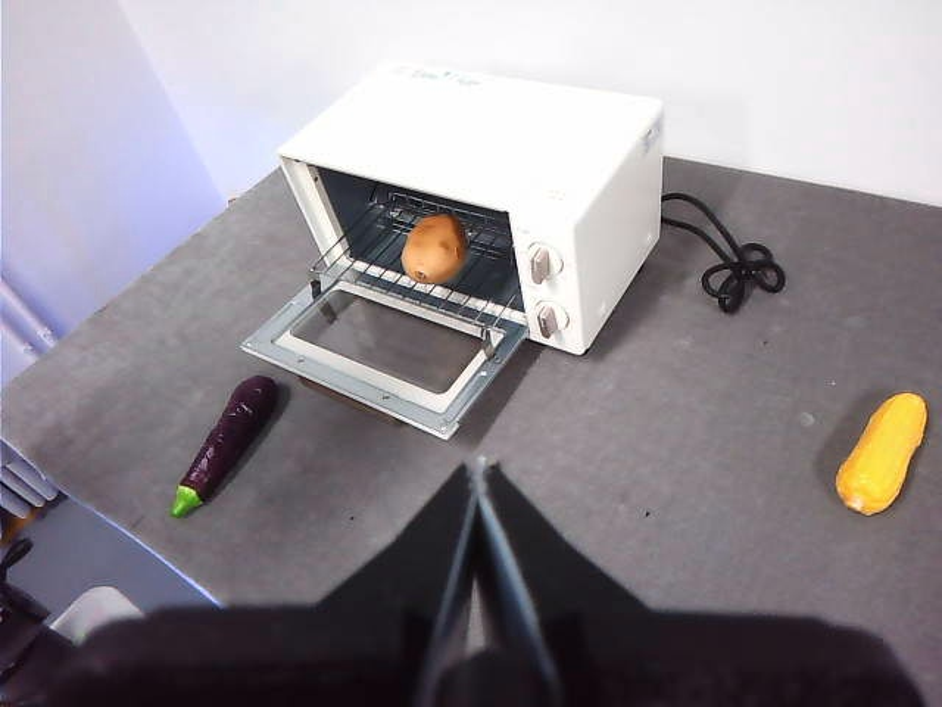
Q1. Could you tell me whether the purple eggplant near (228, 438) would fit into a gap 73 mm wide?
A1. yes

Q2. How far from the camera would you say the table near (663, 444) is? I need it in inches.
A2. It's about 25.3 in away.

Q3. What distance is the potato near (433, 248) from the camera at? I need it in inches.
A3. 26.6 in, roughly.

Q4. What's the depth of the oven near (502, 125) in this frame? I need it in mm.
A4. Estimated at 678 mm.

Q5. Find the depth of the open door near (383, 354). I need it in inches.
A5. Approximately 30.7 in.

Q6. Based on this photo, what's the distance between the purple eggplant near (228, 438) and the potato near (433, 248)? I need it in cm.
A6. About 28.9 cm, straight-line.

